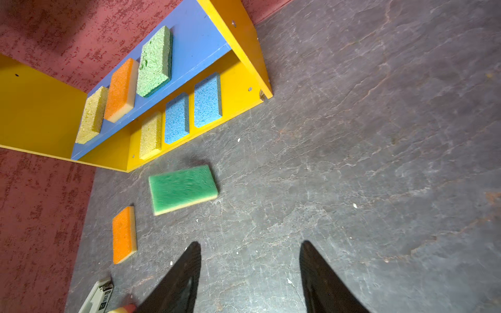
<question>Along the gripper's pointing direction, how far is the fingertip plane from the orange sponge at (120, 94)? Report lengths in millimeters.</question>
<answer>288</answer>
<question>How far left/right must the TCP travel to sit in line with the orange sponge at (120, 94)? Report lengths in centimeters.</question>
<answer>left by 24.8</answer>
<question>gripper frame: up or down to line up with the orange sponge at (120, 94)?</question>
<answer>up</answer>
